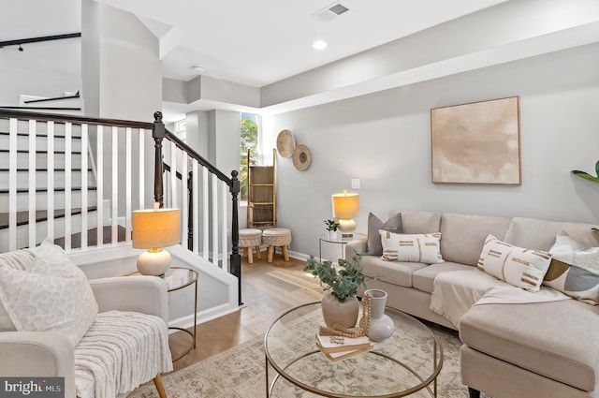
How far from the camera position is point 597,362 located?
4.74 feet

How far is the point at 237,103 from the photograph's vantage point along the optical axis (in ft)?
15.2

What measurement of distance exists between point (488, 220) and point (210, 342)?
2.55m

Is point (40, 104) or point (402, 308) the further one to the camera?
point (40, 104)

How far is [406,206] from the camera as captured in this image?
145 inches

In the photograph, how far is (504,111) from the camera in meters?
2.92

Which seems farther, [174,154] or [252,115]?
[252,115]

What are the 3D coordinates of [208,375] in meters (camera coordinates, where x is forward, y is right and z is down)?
(2.06, -0.58, 1.12)

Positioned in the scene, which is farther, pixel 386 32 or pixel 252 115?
pixel 252 115

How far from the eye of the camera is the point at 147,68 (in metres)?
3.32

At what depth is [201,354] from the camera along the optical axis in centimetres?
231

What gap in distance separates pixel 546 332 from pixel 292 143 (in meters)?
3.94

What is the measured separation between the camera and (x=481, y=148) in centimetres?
306

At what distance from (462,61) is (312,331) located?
2668 millimetres

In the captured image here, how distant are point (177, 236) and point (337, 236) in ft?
7.02

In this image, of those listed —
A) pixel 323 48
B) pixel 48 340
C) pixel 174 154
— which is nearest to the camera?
pixel 48 340

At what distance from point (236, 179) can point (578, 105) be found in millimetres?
2959

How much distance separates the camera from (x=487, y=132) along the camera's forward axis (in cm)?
302

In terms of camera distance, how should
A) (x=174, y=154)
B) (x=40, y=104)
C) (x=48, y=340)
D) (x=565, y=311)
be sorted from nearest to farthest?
(x=48, y=340) < (x=565, y=311) < (x=174, y=154) < (x=40, y=104)

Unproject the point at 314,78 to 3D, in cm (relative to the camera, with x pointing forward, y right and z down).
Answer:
(407, 18, -152)

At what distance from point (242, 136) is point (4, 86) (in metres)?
3.52

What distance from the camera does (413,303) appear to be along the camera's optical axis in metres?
2.72

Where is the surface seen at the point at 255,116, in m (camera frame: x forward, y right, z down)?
(5.48, -0.75, -1.40)
